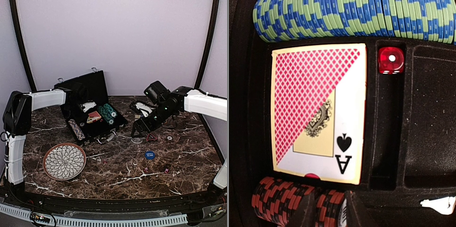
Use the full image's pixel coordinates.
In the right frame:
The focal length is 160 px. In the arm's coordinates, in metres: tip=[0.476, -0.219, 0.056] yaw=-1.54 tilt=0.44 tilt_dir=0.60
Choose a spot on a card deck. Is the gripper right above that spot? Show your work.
Card deck: pixel (319, 111)
Going straight down, the gripper lands at: (333, 194)
Offset right in the image ≈ -0.009 m
Offset up in the image ≈ 0.055 m
Image right, in the arm's axes = (cos(yaw), sin(yaw)) = (cos(-1.54), sin(-1.54)) = (0.031, -1.000)
Image up, in the arm's axes = (-sin(yaw), cos(yaw)) = (1.000, 0.031)
Move = offset right · image right + offset up · image up = -0.009 · (0.031, -1.000) + 0.055 · (1.000, 0.031) = (0.055, 0.011) m
New position = tip + move = (0.476, -0.219) + (0.055, 0.011) = (0.531, -0.208) m
Distance to move = √(0.055² + 0.011²) = 0.056 m
Lined up (within 0.02 m)? 0.056 ≥ 0.02, so no
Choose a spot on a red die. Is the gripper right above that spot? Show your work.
Red die: pixel (390, 60)
Going straight down, the gripper lands at: (333, 194)
Offset right in the image ≈ 0.037 m
Offset up in the image ≈ 0.087 m
Image right, in the arm's axes = (cos(yaw), sin(yaw)) = (cos(-1.54), sin(-1.54)) = (0.031, -1.000)
Image up, in the arm's axes = (-sin(yaw), cos(yaw)) = (1.000, 0.031)
Move = offset right · image right + offset up · image up = 0.037 · (0.031, -1.000) + 0.087 · (1.000, 0.031) = (0.088, -0.034) m
New position = tip + move = (0.476, -0.219) + (0.088, -0.034) = (0.564, -0.253) m
Distance to move = √(0.088² + (-0.034)²) = 0.094 m
Lined up (within 0.02 m)? 0.094 ≥ 0.02, so no
